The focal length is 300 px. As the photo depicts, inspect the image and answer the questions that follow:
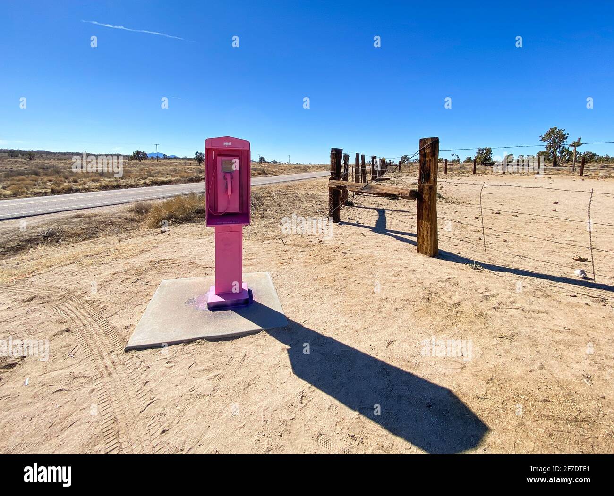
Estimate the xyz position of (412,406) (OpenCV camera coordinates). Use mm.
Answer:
(841, 1261, 2379)

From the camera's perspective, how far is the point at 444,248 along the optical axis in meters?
6.56

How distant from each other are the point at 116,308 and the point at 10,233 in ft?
20.2

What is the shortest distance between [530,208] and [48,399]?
1307 centimetres

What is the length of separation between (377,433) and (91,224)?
940 centimetres

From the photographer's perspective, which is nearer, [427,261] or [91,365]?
[91,365]

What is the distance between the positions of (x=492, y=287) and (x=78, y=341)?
5.35 m

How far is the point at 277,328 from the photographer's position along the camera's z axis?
11.3 ft

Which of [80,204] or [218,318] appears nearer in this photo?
[218,318]

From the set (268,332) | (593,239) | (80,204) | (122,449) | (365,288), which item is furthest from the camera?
(80,204)

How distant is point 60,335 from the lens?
3258mm

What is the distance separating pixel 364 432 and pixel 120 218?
971cm

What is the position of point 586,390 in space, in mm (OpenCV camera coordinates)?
(2323, 1190, 2482)

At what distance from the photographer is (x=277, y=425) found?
2.18m

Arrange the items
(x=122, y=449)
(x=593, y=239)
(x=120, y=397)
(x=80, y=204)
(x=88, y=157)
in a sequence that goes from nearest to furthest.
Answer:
1. (x=122, y=449)
2. (x=120, y=397)
3. (x=593, y=239)
4. (x=80, y=204)
5. (x=88, y=157)

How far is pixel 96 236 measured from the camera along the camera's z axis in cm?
785

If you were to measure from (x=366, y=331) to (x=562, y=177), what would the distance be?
2402cm

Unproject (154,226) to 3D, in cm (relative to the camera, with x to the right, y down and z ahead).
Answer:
(-433, -62, 849)

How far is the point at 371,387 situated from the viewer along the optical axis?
257 cm

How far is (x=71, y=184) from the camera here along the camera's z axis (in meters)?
19.2

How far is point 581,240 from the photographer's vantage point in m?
6.66

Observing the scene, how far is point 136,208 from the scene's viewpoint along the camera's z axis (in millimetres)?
10344
